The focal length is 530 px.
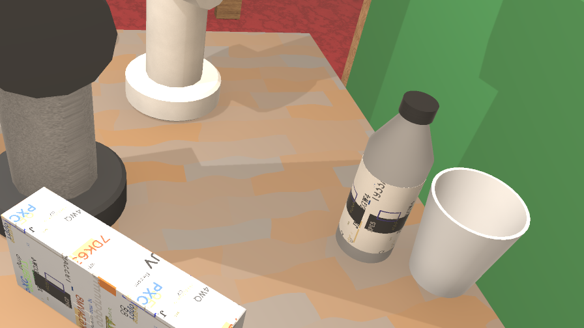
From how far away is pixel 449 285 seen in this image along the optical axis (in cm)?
48.8

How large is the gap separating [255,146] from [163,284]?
0.28m

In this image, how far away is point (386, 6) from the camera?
0.83 metres

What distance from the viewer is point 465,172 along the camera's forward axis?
49.6cm

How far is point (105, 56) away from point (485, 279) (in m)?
0.52

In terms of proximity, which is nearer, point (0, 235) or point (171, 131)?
point (0, 235)

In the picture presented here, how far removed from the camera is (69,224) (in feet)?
1.25

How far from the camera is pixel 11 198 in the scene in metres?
0.45

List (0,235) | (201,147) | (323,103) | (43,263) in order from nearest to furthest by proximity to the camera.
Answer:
(43,263), (0,235), (201,147), (323,103)

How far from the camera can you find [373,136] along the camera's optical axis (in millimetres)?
461

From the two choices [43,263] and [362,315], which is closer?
[43,263]

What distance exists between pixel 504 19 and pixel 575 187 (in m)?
0.21

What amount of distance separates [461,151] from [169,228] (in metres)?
0.39

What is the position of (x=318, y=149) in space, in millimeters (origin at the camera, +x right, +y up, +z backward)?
(32, 18, -641)

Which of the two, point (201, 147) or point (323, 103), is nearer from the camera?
point (201, 147)

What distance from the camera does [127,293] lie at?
0.35m

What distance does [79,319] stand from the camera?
40.7 cm

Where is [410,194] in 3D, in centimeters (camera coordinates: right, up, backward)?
(10.3, -2.6, -46.2)

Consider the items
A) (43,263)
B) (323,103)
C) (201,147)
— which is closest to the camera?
(43,263)

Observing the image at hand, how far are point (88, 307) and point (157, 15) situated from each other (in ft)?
1.05

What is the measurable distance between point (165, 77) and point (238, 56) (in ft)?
0.60

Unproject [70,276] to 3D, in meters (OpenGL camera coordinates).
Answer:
(-0.156, -0.080, -0.375)

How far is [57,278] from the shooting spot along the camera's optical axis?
38.8 centimetres
